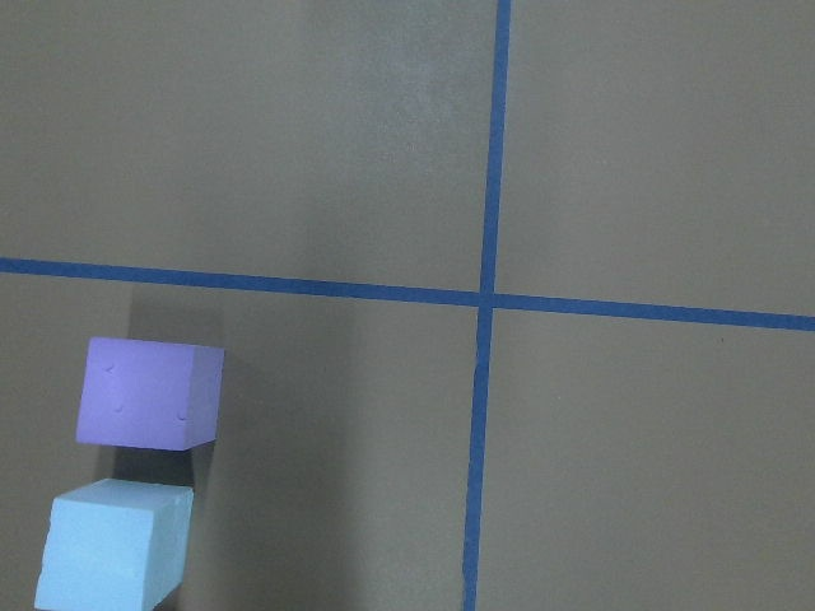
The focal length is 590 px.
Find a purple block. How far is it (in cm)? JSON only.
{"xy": [150, 393], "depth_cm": 33.4}
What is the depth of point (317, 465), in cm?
38.8
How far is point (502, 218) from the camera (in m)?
0.410
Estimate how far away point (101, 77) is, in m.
0.416
